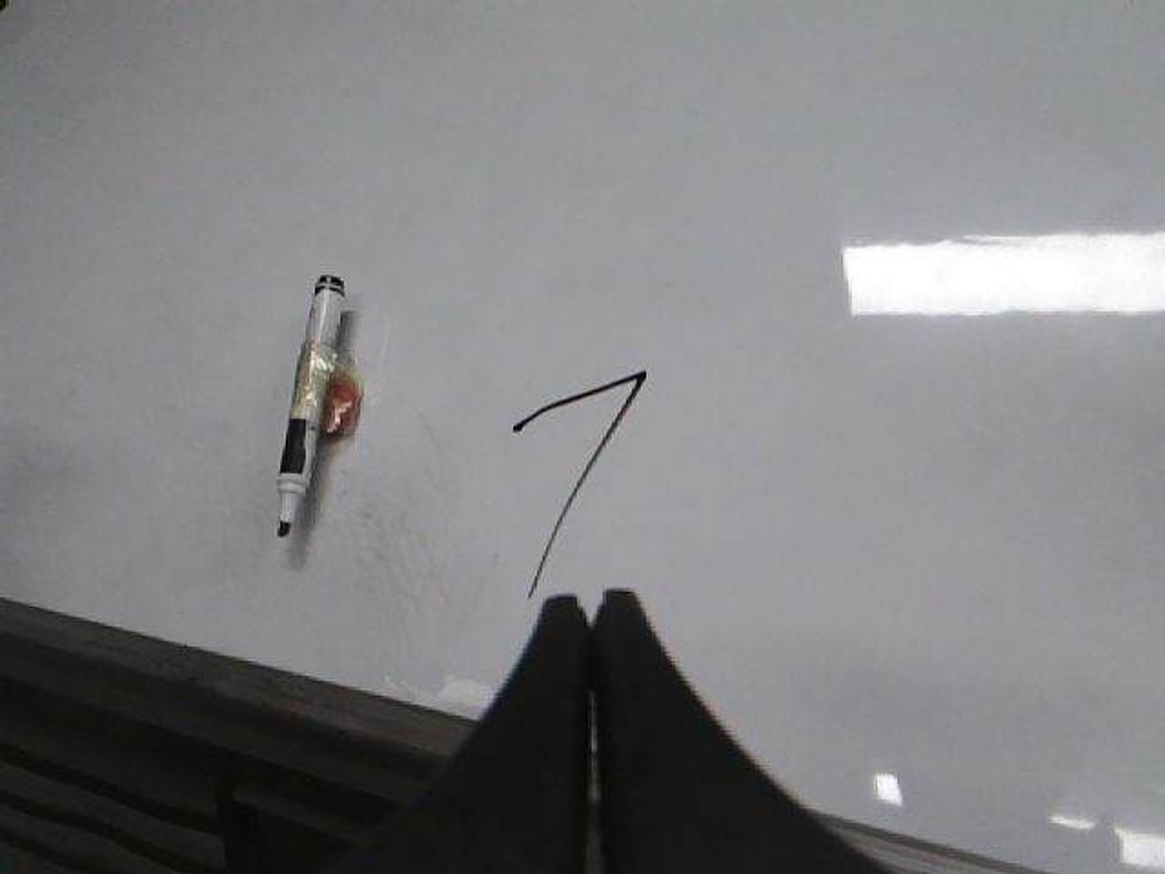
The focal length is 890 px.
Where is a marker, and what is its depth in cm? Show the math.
Position in the image: (317, 355)
Edge pixels: (278, 536), (335, 278)
Size in pixels = √((335 - 278)² + (536 - 278)²) = 264 px
Real size ≈ 13.4 cm
Distance from the camera = focal length × real size / size in pixels = 890 × 13.4 / 264 = 45.2 cm
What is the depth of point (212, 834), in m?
0.547
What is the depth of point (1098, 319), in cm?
32.8
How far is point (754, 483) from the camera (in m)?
0.357
